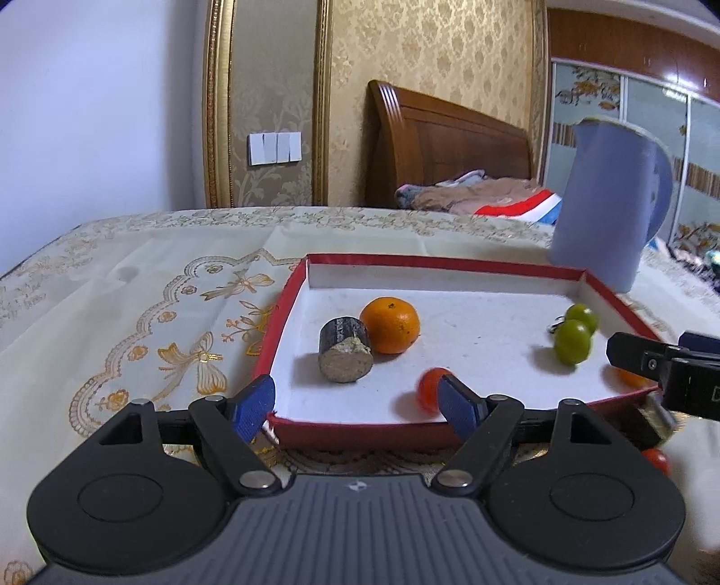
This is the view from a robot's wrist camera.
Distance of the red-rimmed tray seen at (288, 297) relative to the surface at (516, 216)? approx 116.4 centimetres
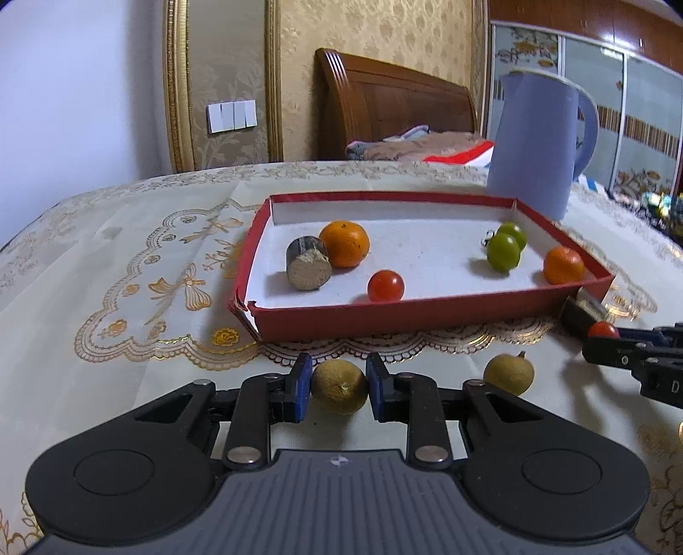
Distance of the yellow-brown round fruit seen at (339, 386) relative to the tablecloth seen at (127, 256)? approx 29.3 centimetres
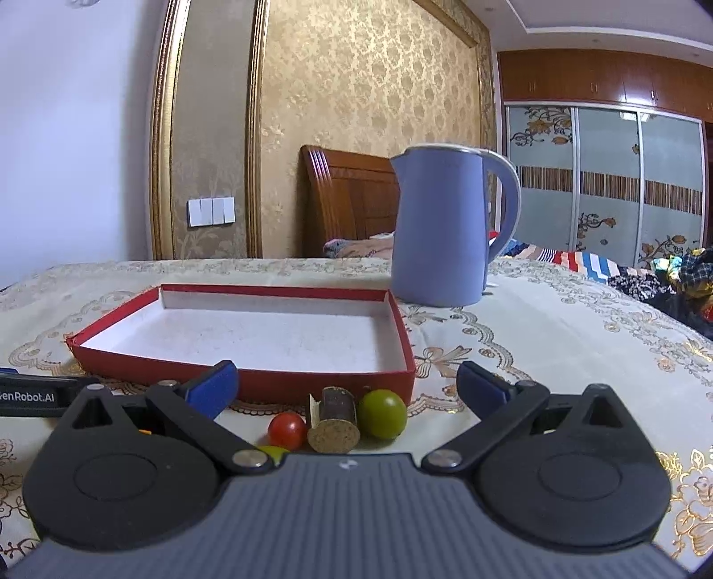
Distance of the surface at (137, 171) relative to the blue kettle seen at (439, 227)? approx 98.5 centimetres
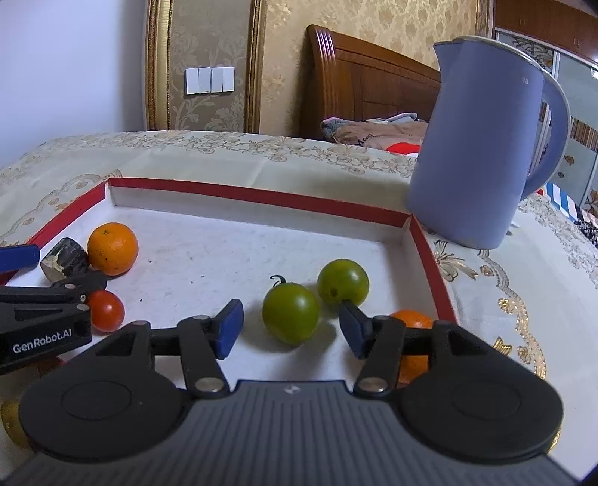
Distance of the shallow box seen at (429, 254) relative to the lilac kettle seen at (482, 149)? approx 14.3 centimetres
